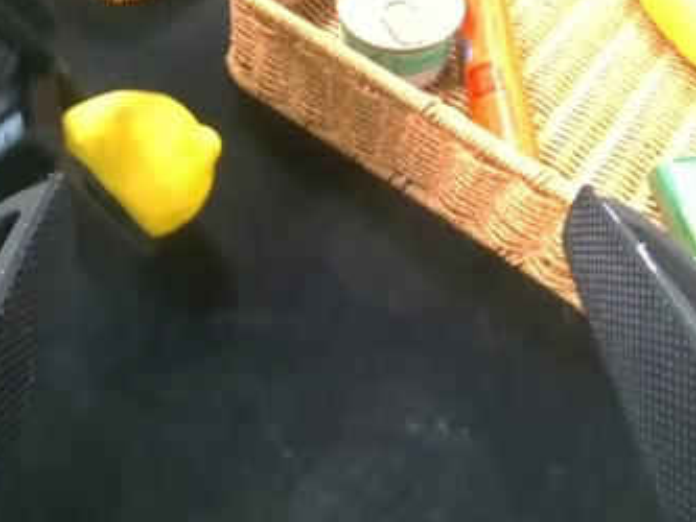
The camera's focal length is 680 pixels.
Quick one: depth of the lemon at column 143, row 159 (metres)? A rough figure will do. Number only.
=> 0.27
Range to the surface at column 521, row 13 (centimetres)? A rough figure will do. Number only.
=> 43
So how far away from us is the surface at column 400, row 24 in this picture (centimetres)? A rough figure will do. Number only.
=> 35
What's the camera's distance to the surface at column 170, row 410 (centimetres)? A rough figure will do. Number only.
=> 29
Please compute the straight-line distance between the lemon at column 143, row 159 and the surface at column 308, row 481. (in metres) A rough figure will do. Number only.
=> 0.15
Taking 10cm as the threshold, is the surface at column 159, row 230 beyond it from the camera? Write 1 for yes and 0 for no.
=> 1
